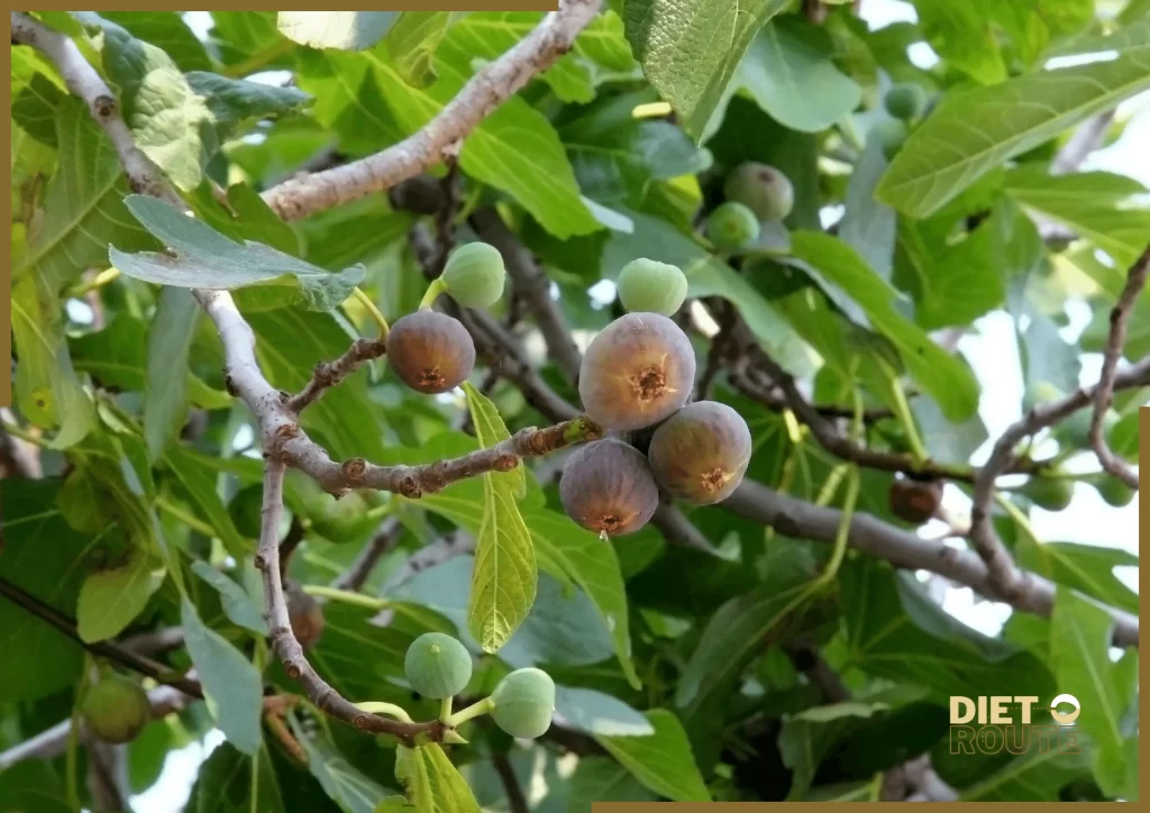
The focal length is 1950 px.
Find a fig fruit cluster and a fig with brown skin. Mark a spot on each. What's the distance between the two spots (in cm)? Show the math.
Fig fruit cluster: at (654, 409), depth ~ 61.0 cm
Fig with brown skin: at (636, 372), depth ~ 59.9 cm
Difference in the image plane ~ 1.3 cm
Depth difference = 61.0 - 59.9 = 1.1 cm
Distance = sqrt(difference in the image plane**2 + depth difference**2) = sqrt(1.3**2 + 1.1**2) = 1.7 cm
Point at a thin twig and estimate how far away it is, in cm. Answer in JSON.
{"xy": [336, 372], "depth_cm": 68.4}
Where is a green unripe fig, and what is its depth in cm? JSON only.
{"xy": [525, 703], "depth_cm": 76.5}
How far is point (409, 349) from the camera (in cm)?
65.2
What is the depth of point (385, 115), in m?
1.079
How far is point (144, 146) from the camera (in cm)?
79.4
